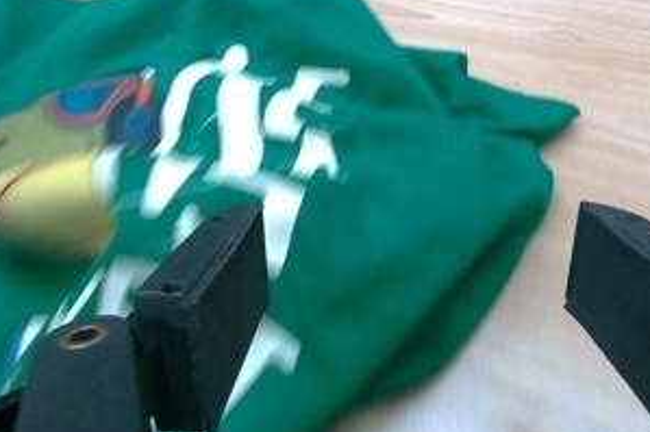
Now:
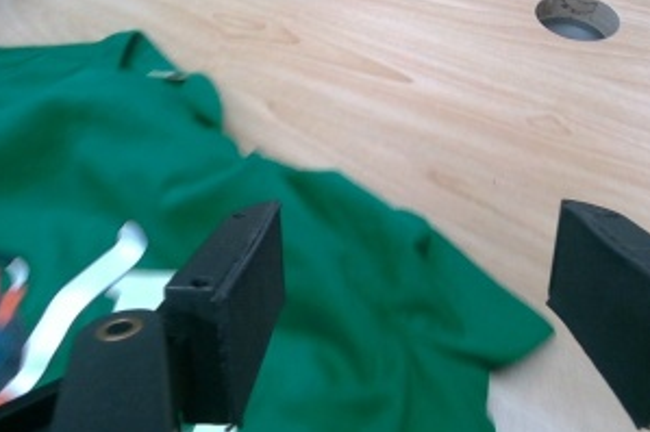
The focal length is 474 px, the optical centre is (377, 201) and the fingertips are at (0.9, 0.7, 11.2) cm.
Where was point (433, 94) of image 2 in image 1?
[454, 25]
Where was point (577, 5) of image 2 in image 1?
out of view
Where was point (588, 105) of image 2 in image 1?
[598, 18]
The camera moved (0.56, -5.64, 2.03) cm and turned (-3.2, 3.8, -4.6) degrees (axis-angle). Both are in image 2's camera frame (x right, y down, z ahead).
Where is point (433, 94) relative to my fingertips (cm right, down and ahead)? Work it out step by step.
In image 1: (454, 25)
Lens distortion: small
Corrected for the turn = (454, 25) rotated by (3.2, -3.8, 4.6) degrees = (438, 2)
Shift in y = 2 - 94 = -92 px
Pixels from centre = 2 - 201 = -199 px
Depth = (focal length * move down - pixels from centre * move ahead) / shift = (474 * (-5.64) - (-199) * 2.03) / (-92) = (-2673.36 - (-403.97)) / (-92) = -2269.39 / (-92) = 24.7 cm
Right of the camera = (x - centre x) * depth / focal length = (433 - 377) * 24.7 / 474 = 2.9 cm
Down from the camera = (y - centre y) * depth / focal length = (94 - 201) * 24.7 / 474 = -5.6 cm
Offset = (right, down, depth) - fingertips = (2.9, -5.6, 24.7) - (0.9, 0.7, 11.2) = (2.0, -6.3, 13.5) cm
Is that point where the fingertips would close? no
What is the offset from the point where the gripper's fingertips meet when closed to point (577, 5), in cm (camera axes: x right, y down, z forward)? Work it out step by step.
In image 1: out of view, so can't triangulate
Depth by eye ~ 29.0 cm
Right of the camera = (x - centre x) * depth / focal length = (577 - 377) * 29.0 / 474 = 12.2 cm
Down from the camera = (y - centre y) * depth / focal length = (5 - 201) * 29.0 / 474 = -12.0 cm
Offset = (right, down, depth) - fingertips = (12.2, -12.0, 29.0) - (0.9, 0.7, 11.2) = (11.3, -12.7, 17.8) cm
Is that point where the fingertips would close? no
